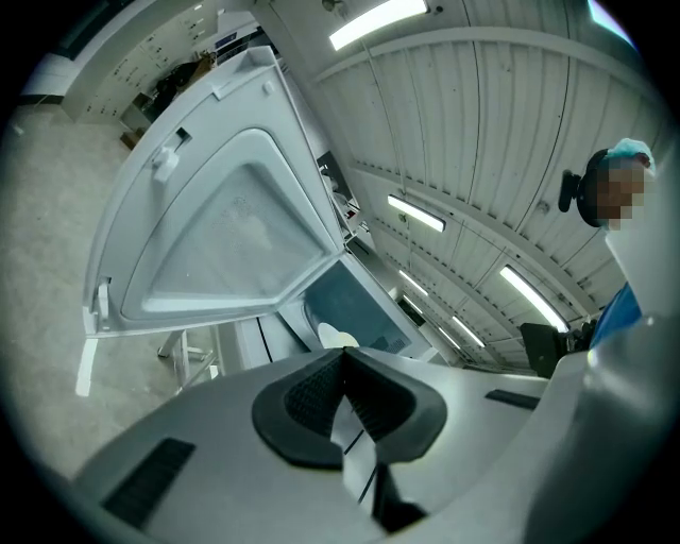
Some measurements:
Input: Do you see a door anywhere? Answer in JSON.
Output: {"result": true}
